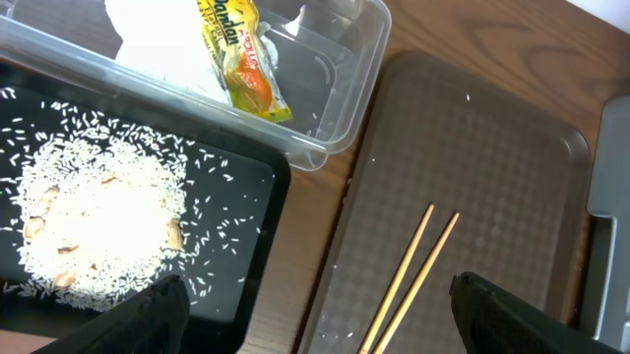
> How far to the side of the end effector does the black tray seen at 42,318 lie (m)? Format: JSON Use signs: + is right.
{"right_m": -0.227}
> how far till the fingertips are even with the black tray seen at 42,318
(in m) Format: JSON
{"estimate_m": 0.113}
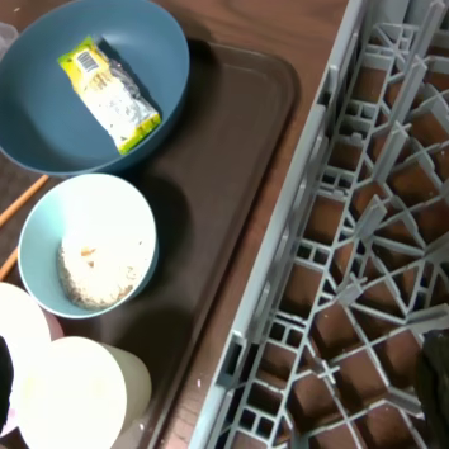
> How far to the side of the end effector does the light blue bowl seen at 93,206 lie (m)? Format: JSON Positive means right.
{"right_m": -0.102}
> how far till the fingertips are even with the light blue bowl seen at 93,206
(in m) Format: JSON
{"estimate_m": 0.264}
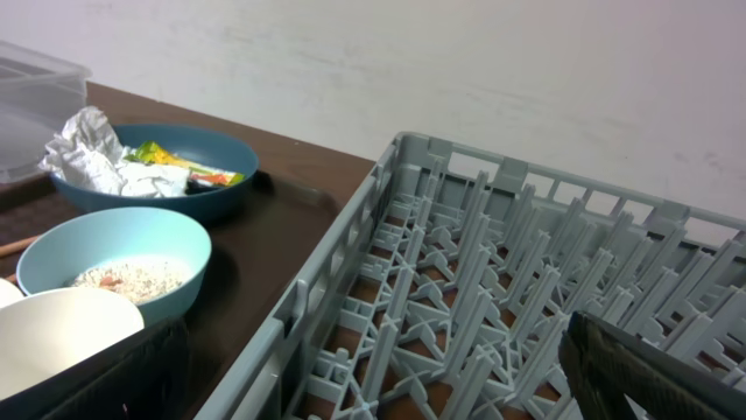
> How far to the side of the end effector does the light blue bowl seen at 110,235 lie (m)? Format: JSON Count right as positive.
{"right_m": -0.215}
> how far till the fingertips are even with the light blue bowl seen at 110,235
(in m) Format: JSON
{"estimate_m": 0.199}
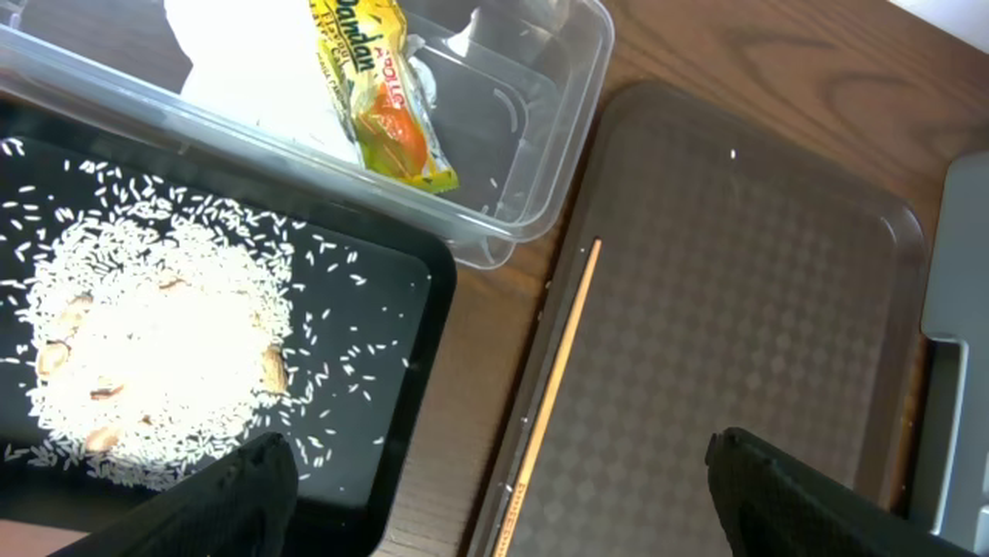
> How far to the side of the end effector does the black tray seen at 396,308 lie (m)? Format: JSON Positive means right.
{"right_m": -0.063}
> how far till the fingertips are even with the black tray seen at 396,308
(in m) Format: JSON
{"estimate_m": 0.202}
